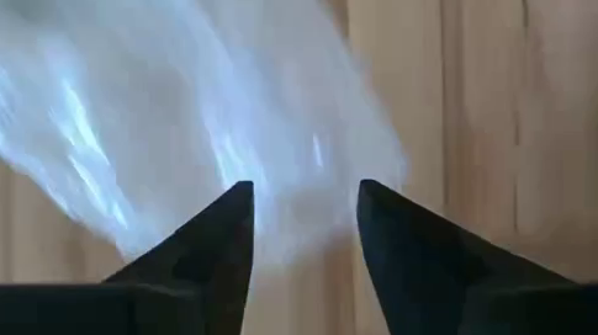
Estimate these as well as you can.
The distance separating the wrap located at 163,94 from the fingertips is 18 centimetres.
